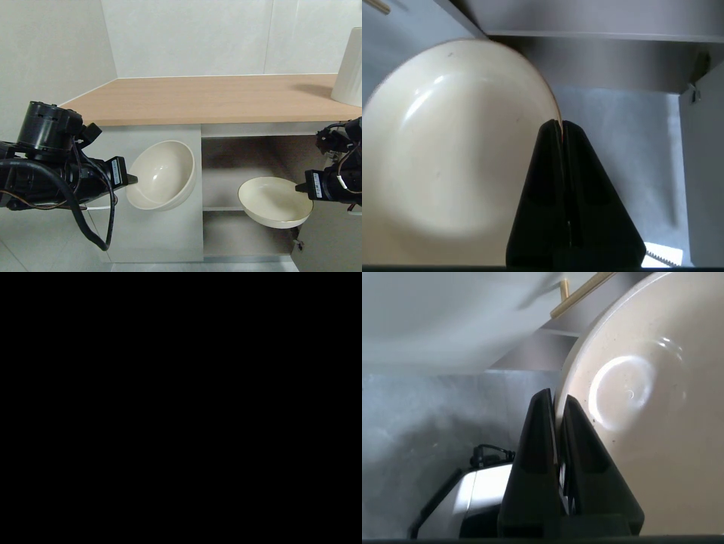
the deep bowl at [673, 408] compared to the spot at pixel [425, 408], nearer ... The deep bowl at [673, 408]
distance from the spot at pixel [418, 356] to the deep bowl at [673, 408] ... 0.457 m
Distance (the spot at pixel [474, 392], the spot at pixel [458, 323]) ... 0.463 m
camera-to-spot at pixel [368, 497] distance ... 0.635 m
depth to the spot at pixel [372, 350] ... 0.403 m
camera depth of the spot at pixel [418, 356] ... 0.470 m
